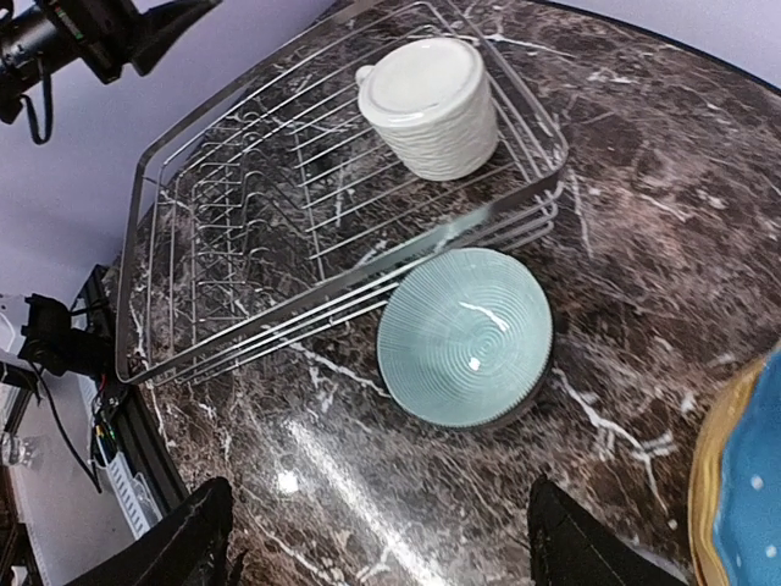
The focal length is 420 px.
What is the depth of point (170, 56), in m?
0.54
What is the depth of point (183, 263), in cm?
51.2
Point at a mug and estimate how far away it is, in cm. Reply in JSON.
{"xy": [424, 98], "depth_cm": 27.5}
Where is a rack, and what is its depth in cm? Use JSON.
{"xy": [286, 226], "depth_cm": 44.7}
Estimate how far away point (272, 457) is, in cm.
35.6
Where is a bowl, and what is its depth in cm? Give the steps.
Position in the image: (465, 335)
Opposite edges: (383, 379), (546, 298)
Apparent size = sqrt((546 - 383)^2 + (379 - 298)^2) = 182 px
Physical size: about 10.9 cm
Depth = focal length * physical size / apparent size = 420 * 10.9 / 182 = 25.2 cm
